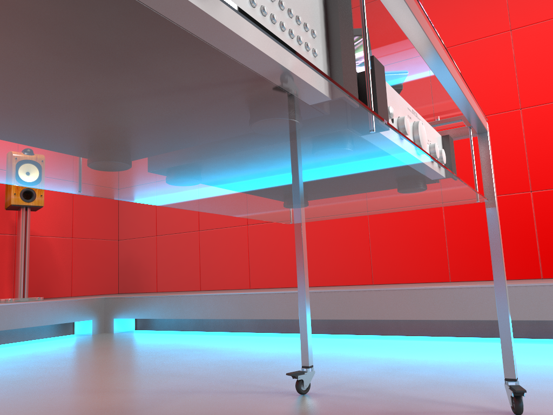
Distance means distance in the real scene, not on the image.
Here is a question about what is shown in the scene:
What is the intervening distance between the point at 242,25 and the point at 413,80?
0.70 m

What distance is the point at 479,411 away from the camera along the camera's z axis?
3.61 ft

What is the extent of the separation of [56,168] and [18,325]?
2691 mm

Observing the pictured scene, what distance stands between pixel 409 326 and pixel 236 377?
1.18 m

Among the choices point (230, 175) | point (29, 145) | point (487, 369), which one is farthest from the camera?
point (487, 369)

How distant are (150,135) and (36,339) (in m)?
3.17

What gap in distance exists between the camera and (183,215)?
4163 millimetres

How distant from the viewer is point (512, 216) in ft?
9.22

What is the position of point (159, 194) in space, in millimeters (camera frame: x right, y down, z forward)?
(-201, -22, 822)

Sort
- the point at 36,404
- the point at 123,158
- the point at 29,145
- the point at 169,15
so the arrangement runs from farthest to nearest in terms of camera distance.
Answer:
the point at 36,404
the point at 123,158
the point at 29,145
the point at 169,15

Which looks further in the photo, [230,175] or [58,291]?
[58,291]

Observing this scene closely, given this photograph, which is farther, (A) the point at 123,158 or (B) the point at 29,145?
(A) the point at 123,158

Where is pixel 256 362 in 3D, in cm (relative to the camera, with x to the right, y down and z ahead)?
(-8, 61, 189)

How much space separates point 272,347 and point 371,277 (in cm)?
116

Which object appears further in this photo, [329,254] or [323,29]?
[329,254]

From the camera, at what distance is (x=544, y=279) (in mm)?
2687

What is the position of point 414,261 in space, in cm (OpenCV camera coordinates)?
(89, 35, 308)

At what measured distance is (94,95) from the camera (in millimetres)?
383

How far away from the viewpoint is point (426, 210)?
3076mm

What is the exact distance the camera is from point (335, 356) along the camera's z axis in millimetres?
1933

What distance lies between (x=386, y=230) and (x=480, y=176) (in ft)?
2.21

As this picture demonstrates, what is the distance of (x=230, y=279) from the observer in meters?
3.83

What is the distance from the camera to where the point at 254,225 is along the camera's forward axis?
376cm
